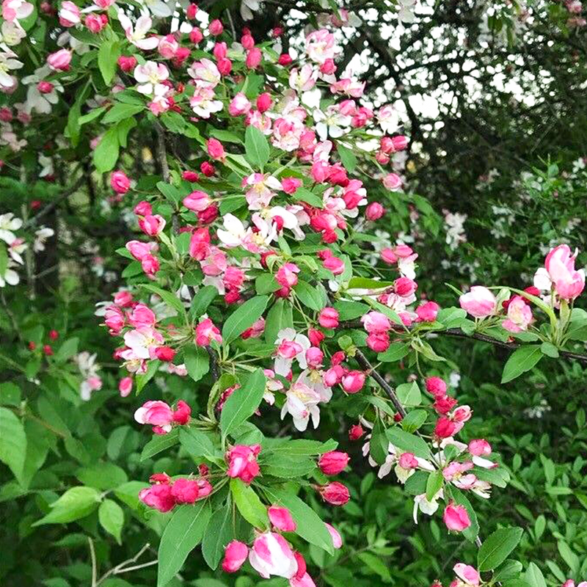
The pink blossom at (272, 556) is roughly 27 millimeters across.
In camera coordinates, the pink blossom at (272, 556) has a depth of 500 millimeters.
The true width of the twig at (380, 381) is 4 millimeters.
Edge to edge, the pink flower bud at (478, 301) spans 20 millimeters.
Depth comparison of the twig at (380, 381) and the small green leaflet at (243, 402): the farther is the twig.
